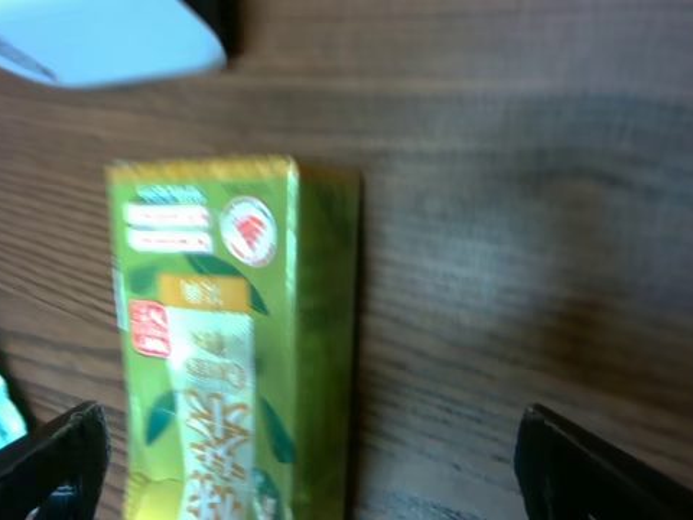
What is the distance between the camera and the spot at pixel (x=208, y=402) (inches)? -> 4.3 in
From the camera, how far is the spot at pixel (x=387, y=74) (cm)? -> 12.5 cm
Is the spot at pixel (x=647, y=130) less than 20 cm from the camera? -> yes
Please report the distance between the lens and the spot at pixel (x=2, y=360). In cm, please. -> 19.4 cm
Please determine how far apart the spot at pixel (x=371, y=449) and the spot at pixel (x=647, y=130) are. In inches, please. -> 4.1 in
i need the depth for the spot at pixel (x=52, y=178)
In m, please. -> 0.174 m
